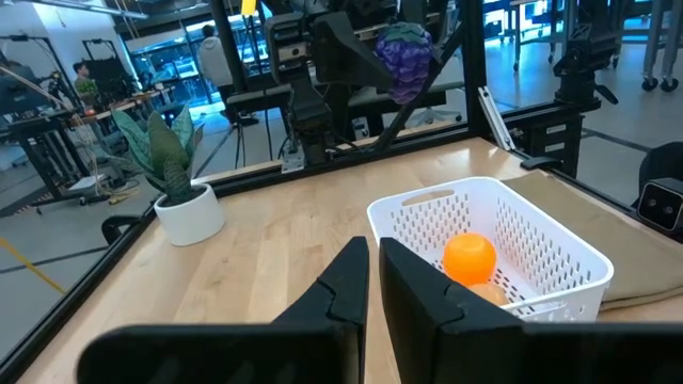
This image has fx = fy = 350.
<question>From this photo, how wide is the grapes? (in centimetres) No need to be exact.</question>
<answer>Probably around 4 cm.</answer>
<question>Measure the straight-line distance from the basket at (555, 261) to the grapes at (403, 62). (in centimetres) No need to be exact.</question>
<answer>21 cm</answer>
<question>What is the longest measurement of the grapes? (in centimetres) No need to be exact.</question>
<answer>6 cm or so.</answer>
